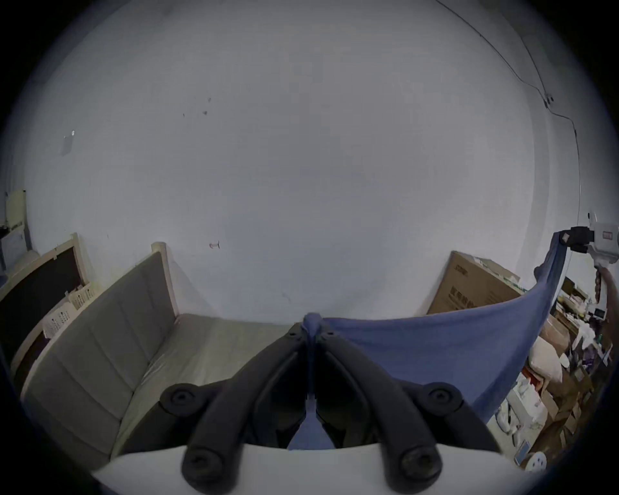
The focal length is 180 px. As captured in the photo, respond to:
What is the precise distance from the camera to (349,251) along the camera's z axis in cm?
80.2

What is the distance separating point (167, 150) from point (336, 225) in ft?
2.680

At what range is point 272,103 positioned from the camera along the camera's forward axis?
0.557 meters

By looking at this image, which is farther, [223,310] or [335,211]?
[223,310]

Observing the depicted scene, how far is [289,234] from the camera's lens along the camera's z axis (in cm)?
74.8

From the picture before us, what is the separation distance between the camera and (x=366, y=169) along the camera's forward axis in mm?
686

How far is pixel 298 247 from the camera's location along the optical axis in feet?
2.535

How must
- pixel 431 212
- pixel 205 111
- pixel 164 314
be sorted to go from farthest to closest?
pixel 431 212 → pixel 164 314 → pixel 205 111

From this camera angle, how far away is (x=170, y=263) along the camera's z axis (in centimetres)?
72.6

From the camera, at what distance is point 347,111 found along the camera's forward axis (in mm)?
593

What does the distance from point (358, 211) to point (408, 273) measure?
1.494 ft

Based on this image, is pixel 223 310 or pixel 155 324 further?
pixel 223 310

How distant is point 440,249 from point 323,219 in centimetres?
70.1

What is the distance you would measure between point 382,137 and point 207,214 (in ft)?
2.617

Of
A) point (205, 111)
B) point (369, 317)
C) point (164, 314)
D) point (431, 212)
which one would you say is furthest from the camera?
point (369, 317)

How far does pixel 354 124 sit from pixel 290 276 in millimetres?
707

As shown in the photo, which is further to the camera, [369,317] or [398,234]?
[369,317]

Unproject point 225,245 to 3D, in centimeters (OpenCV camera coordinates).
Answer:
(-36.1, -1.3, 73.4)

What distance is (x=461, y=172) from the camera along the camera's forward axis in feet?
2.343

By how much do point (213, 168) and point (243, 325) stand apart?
0.738m

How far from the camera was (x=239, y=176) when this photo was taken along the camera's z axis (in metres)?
0.646

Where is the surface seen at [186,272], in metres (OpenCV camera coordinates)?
(-0.594, 0.115, 0.752)

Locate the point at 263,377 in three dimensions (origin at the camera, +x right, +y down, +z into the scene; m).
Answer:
(-0.018, 0.051, 0.059)
